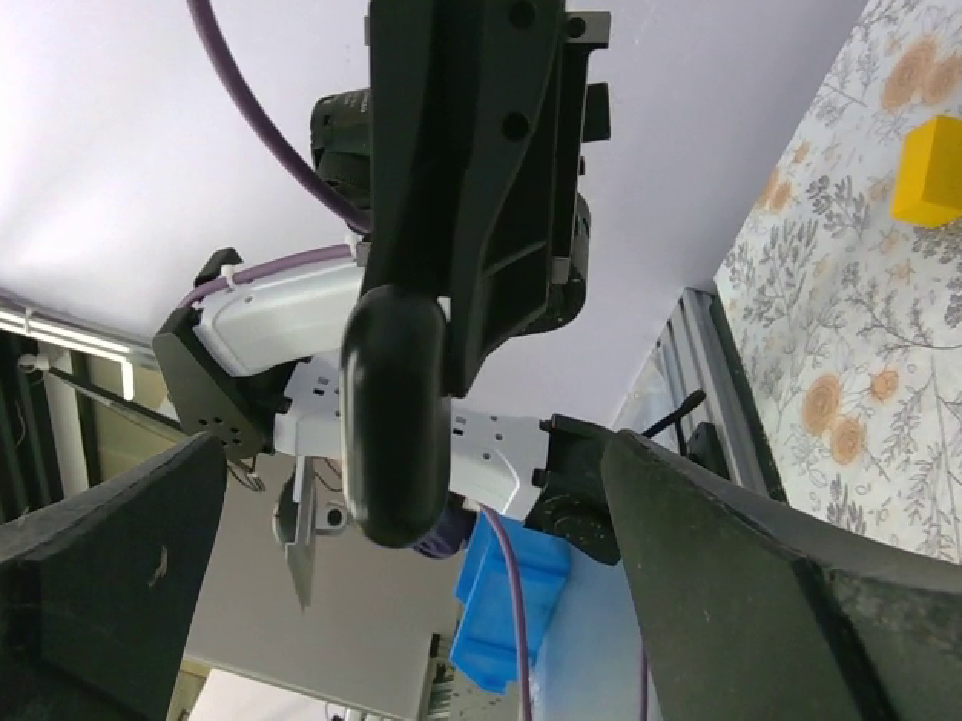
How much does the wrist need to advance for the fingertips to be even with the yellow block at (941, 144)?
About 22.4 cm.
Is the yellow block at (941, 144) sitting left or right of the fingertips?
Should be right.
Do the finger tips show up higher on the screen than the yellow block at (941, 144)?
No.
